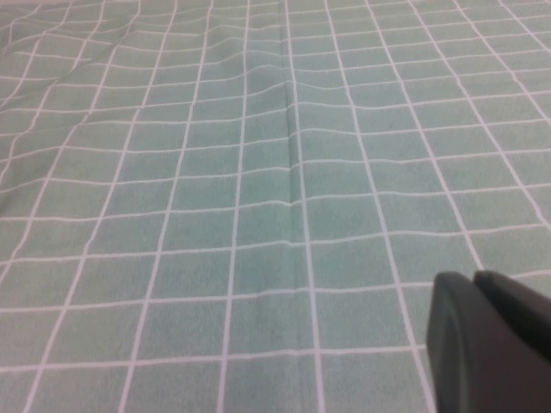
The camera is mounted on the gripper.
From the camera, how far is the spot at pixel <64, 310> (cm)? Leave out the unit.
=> 29.9
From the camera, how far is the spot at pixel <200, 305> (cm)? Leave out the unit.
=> 28.9
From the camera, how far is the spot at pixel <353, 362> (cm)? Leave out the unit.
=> 24.7
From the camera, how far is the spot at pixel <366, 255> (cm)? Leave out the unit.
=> 30.0
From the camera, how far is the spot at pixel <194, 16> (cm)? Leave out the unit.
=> 60.9
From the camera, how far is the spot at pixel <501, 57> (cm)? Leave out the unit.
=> 46.4
